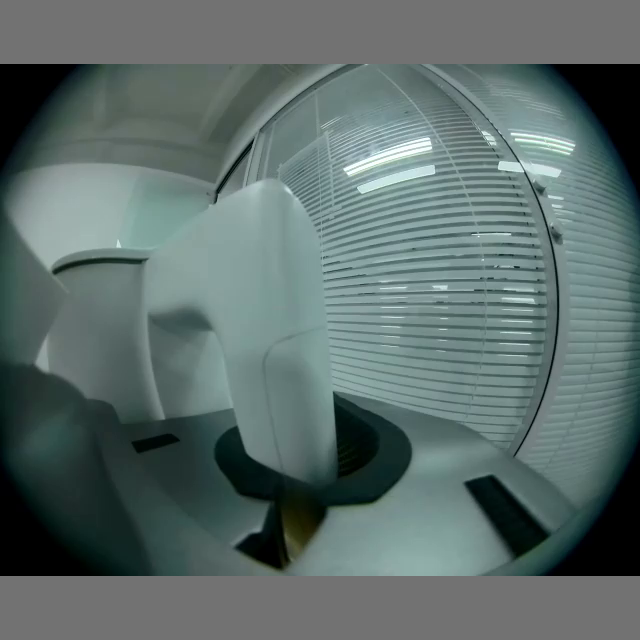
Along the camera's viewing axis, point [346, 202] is 99 centimeters out.
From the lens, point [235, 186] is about 126 centimeters away.
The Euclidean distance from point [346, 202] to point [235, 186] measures 134 centimeters.
